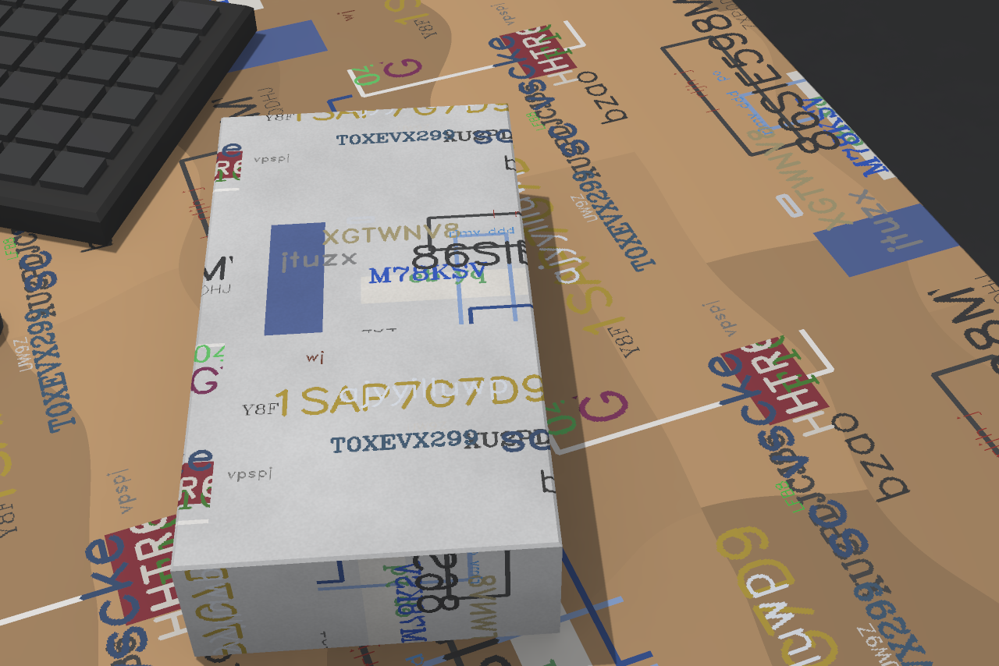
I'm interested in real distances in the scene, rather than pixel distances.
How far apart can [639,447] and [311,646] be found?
4.30 inches

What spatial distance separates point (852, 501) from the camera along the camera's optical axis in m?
0.398

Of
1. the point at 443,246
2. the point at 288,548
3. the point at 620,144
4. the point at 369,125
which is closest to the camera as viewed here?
the point at 288,548

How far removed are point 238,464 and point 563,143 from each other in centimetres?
20.1

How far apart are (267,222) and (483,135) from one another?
0.075 m

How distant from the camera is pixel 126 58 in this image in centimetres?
52.5

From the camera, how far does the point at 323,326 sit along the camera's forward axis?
1.300ft

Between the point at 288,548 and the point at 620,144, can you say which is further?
the point at 620,144

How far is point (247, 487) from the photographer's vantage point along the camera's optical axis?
35.7cm

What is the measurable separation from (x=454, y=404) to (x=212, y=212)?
0.107 m

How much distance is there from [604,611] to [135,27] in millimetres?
295

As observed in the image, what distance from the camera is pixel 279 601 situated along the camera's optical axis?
13.83 inches

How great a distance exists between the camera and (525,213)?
0.487 meters

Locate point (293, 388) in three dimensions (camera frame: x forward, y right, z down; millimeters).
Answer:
(380, -54, 14)

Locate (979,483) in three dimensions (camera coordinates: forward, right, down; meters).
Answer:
(0.402, 0.132, 0.041)

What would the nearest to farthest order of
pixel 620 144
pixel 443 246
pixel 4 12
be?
pixel 443 246
pixel 620 144
pixel 4 12

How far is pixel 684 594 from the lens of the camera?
0.377 metres

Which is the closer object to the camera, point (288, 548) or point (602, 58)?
point (288, 548)

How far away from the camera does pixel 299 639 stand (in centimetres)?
36.3

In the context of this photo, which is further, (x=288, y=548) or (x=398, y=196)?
(x=398, y=196)

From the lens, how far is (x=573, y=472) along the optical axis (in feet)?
1.336

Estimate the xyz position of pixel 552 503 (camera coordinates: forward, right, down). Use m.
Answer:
(0.352, 0.013, 0.041)
